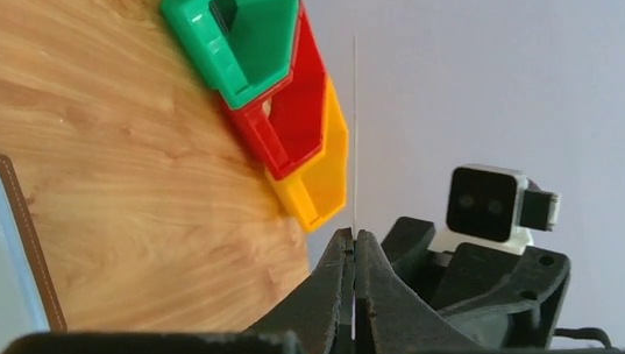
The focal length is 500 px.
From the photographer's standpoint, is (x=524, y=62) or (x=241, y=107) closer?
(x=241, y=107)

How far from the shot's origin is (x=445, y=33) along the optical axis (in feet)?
2.55

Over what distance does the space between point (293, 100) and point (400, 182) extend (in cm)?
22.4

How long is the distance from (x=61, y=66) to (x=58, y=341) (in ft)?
1.10

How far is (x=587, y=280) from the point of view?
68.8cm

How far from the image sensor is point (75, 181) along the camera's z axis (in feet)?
1.07

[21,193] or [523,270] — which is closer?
[523,270]

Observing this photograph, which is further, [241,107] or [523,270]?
[241,107]

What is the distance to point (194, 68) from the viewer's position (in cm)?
49.6

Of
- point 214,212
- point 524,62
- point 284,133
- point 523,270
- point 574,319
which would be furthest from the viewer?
point 524,62

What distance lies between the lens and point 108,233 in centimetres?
34.9

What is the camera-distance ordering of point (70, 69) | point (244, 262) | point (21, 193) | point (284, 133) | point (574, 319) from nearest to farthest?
point (21, 193)
point (70, 69)
point (244, 262)
point (284, 133)
point (574, 319)

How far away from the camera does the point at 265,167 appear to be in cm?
61.0

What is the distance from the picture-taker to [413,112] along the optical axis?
780 mm

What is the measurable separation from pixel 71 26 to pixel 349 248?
0.973 feet

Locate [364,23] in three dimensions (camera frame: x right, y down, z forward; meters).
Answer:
(0.087, -0.249, 0.818)

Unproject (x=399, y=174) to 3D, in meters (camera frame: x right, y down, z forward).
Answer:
(0.137, -0.004, 0.779)

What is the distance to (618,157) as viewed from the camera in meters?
0.69

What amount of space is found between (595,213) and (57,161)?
67.7 cm

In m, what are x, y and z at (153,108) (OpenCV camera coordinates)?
(-0.128, -0.055, 0.419)

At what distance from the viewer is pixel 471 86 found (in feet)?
2.48

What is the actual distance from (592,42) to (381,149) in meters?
0.35

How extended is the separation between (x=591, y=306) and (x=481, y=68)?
38.7cm
